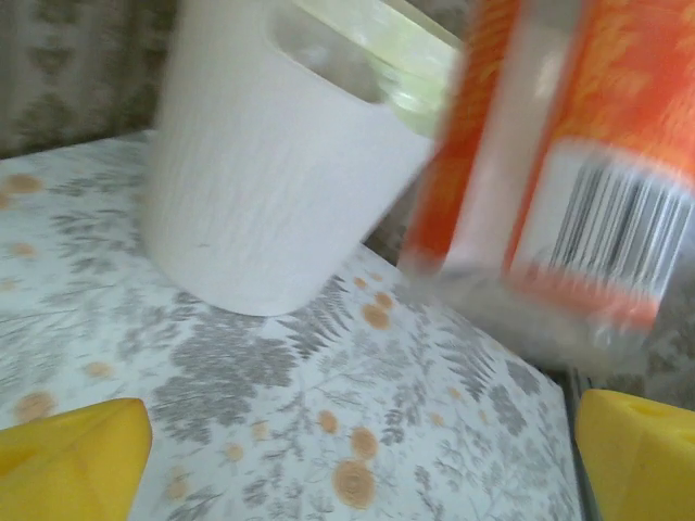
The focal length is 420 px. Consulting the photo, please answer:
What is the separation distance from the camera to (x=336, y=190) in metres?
0.329

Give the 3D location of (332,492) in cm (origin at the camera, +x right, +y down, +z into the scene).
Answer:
(-1.5, 18.5, 33.7)

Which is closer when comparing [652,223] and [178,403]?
[652,223]

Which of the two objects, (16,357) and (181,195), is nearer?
(16,357)

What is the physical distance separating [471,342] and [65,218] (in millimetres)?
513

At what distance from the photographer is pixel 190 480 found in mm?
290

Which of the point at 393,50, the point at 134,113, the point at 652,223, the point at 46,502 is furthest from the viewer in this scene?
the point at 134,113

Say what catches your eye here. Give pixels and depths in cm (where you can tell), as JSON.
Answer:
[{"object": "bin", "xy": [250, 185], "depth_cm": 32.3}, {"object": "orange bottle", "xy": [565, 151]}]

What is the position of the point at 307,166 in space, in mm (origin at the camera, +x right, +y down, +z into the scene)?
(-31, -69, 307)

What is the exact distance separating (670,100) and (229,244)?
0.318 m

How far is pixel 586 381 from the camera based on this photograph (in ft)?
2.273

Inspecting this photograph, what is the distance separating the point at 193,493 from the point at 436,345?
1.144 ft

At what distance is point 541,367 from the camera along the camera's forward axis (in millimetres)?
713

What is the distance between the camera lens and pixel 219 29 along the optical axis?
27.7 cm

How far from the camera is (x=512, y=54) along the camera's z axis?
4.79 inches

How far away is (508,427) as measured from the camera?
0.509 meters

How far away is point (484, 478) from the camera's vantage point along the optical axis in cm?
42.9

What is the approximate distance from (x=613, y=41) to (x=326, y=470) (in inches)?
13.51
